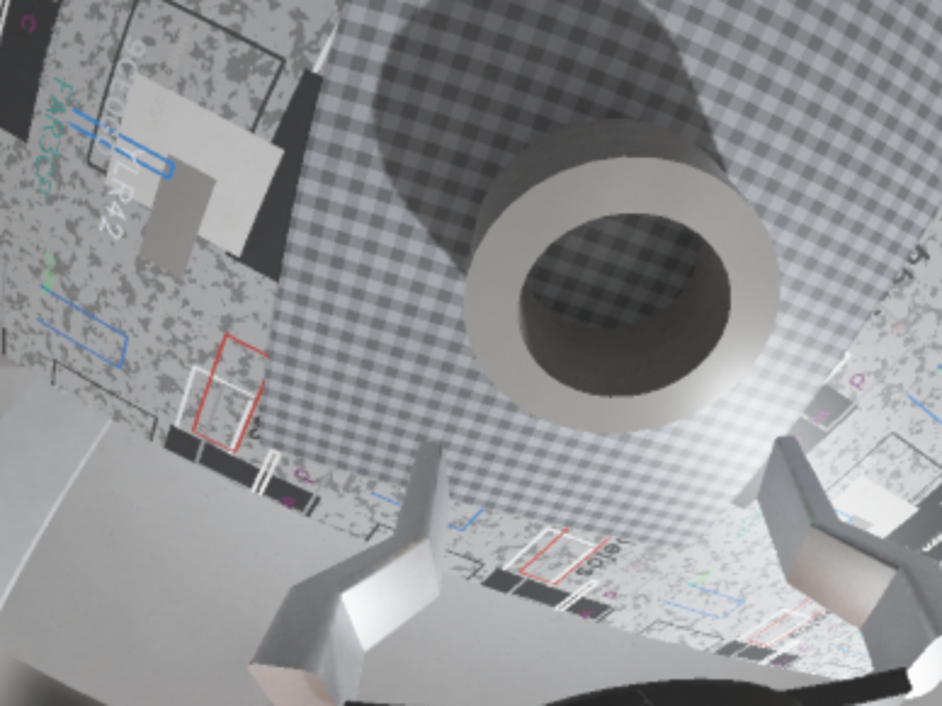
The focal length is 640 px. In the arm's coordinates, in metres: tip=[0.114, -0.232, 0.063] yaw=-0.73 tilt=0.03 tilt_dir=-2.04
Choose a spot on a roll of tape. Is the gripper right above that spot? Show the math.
Roll of tape: pixel (651, 350)
Spot straight below the gripper: (576, 247)
Gap right in the picture ≈ 0.031 m
Gap up in the picture ≈ -0.036 m
Picture right, in the arm's axes = (cos(yaw), sin(yaw)) = (cos(-0.73), sin(-0.73)) = (0.745, -0.667)
Picture up, in the arm's axes = (-sin(yaw), cos(yaw)) = (0.667, 0.745)
Move = gap right × picture right + gap up × picture up = 0.031 × (0.745, -0.667) + (-0.036) × (0.667, 0.745) = (-0.001, -0.047) m
New position = tip + move = (0.114, -0.232) + (-0.001, -0.047) = (0.113, -0.279) m
Length of the move = √((-0.001)² + (-0.047)²) = 0.047 m
Lined up (within 0.02 m)? 0.047 ≥ 0.02, so no
